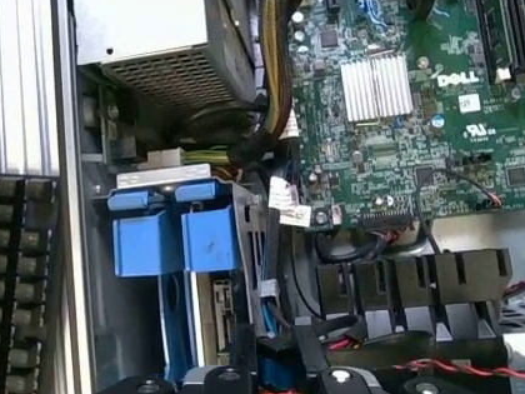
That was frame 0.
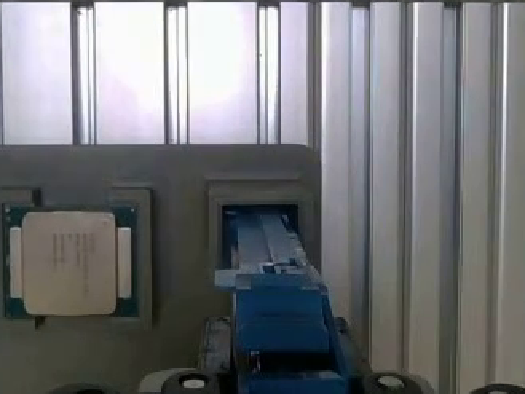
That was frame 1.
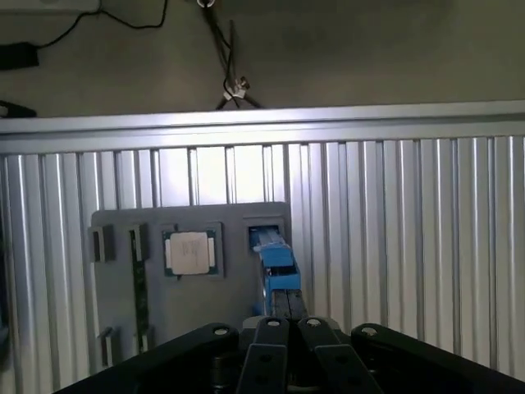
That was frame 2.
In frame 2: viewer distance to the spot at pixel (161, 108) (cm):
113.9
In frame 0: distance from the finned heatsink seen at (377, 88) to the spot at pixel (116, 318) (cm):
22.7
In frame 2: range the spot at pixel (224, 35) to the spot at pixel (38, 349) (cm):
109.1
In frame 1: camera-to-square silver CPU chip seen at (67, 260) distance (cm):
24.9
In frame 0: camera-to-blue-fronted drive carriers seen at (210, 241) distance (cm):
21.7
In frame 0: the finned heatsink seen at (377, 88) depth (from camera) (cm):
34.4
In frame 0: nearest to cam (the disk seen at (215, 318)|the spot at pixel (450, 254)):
disk seen at (215, 318)
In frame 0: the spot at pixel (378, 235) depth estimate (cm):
33.7
